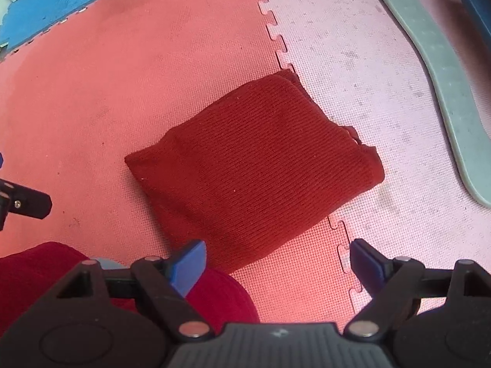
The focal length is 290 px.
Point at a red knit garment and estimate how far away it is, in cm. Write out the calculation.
Position in the image: (246, 175)
Endpoints: (161, 227), (332, 122)
Apparent size = sqrt((332 - 161)^2 + (227 - 122)^2) = 201 px
Real size ≈ 31.7 cm
Distance from the camera = focal length * real size / apparent size = 290 * 31.7 / 201 = 45.7 cm
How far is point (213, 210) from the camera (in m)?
0.417
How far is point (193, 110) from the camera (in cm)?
51.9
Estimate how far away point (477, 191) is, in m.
0.464
